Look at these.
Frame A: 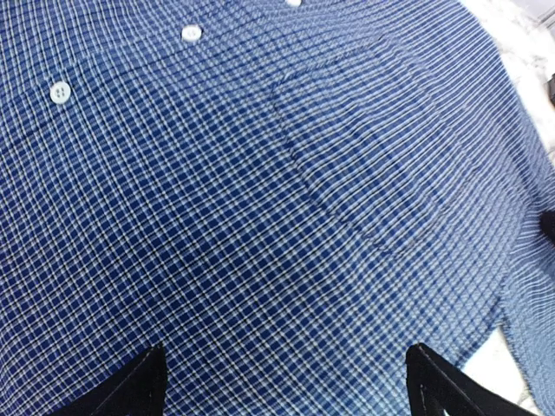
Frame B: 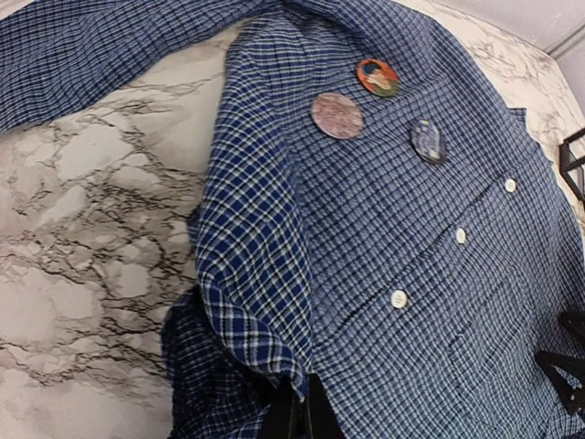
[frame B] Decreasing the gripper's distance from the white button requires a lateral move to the right.
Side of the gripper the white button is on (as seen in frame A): left
